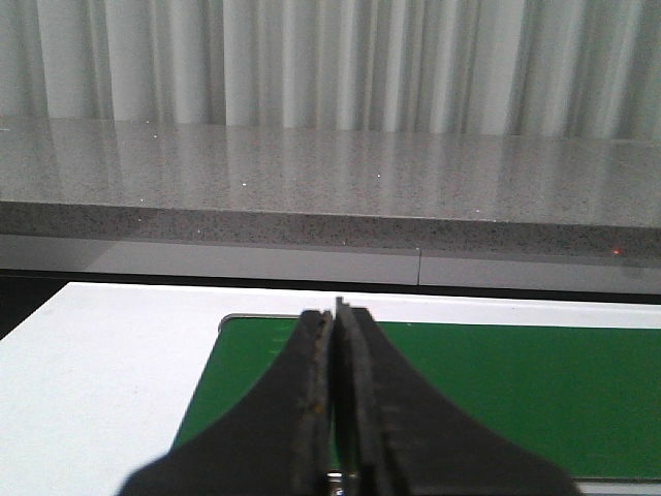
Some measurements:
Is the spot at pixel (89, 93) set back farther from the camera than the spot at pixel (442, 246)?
Yes.

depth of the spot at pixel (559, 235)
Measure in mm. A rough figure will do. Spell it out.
Five hundred sixty-four millimetres.

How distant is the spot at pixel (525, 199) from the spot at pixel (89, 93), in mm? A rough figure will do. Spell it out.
Nine hundred thirty-nine millimetres.

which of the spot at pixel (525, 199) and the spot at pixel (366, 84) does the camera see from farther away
The spot at pixel (366, 84).

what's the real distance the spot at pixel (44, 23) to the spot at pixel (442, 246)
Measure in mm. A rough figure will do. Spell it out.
Nine hundred sixty-five millimetres.

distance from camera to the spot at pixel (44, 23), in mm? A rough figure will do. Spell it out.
One thousand fifty-one millimetres.

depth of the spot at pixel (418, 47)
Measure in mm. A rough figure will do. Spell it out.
One thousand eighty-nine millimetres.

